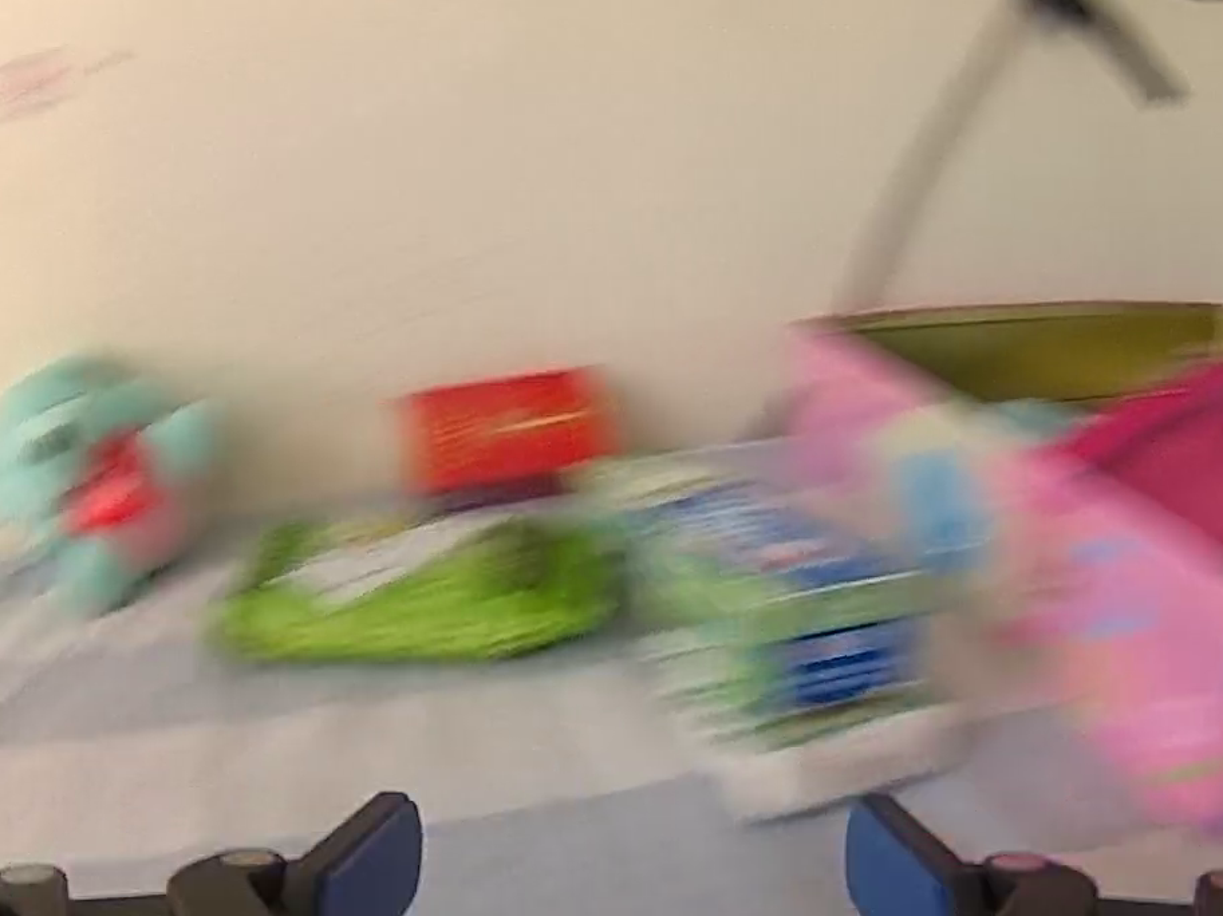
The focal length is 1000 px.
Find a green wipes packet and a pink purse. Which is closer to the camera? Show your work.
Green wipes packet: pixel (470, 585), depth ~ 31.7 cm
Pink purse: pixel (1200, 446), depth ~ 27.0 cm
Depths: 27.0 < 31.7
Closer: pink purse
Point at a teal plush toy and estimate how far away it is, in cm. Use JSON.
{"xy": [99, 465], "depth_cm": 35.0}
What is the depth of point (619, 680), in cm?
30.7
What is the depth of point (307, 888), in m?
0.100
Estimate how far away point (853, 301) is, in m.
0.474
